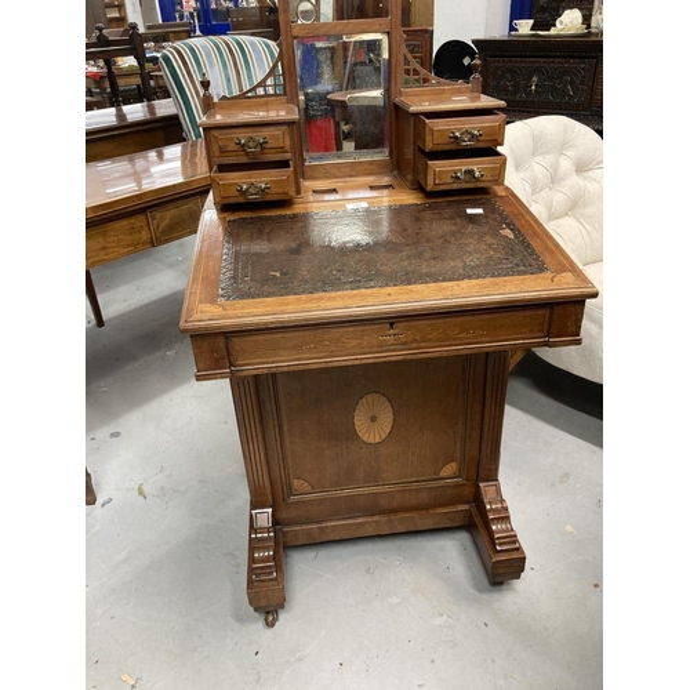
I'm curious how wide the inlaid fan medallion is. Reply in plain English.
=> Maybe 6 centimetres.
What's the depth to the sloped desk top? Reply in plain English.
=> It's about 120 centimetres away.
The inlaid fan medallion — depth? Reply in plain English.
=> About 145 centimetres from the camera.
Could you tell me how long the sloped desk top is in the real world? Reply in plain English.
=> Probably 53 centimetres.
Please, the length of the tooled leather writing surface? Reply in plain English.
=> 43 centimetres end to end.
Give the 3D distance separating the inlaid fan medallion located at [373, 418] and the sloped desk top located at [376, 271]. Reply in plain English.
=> Estimated: 33 centimetres.
